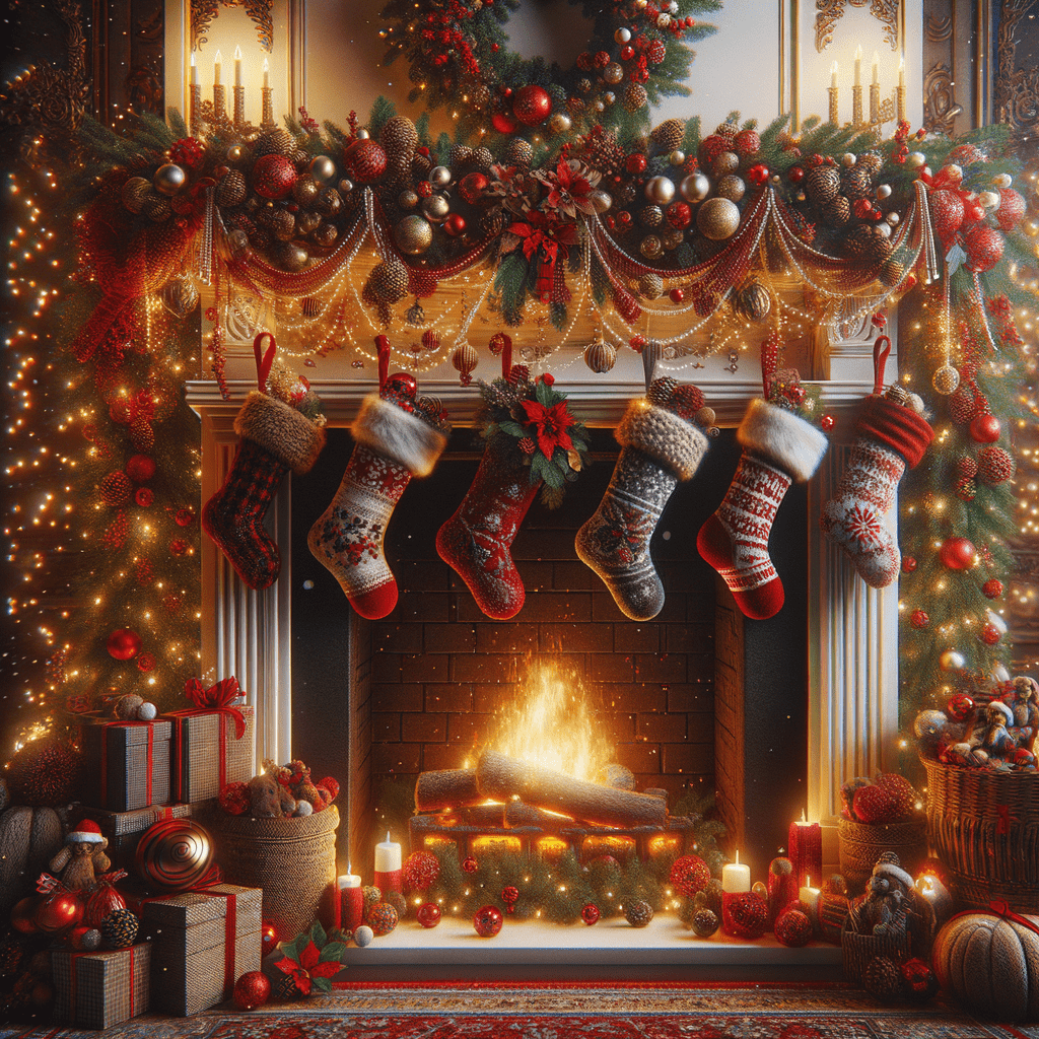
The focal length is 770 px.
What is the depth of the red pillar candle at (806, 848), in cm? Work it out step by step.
Opposite edges: (801, 819), (802, 885)
Physical size ≈ 21.9 cm
Size in pixels = √((802 − 801)² + (885 − 819)²) = 66 px
Depth = focal length × physical size ÷ size in pixels = 770 × 21.9 ÷ 66 = 255.5 cm
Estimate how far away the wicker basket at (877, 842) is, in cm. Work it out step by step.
Opposite edges: (839, 856), (926, 856)
Physical size ≈ 27.4 cm
Size in pixels = 926 − 839 = 87 px
Depth = focal length × physical size ÷ size in pixels = 770 × 27.4 ÷ 87 = 242.5 cm
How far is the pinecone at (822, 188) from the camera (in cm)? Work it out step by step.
Opposite edges: (821, 164), (821, 206)
Physical size ≈ 12.6 cm
Size in pixels = 206 − 164 = 42 px
Depth = focal length × physical size ÷ size in pixels = 770 × 12.6 ÷ 42 = 231.0 cm
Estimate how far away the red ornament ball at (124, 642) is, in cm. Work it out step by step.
Opposite edges: (106, 643), (142, 643)
Physical size ≈ 12.1 cm
Size in pixels = 142 − 106 = 36 px
Depth = focal length × physical size ÷ size in pixels = 770 × 12.1 ÷ 36 = 258.8 cm
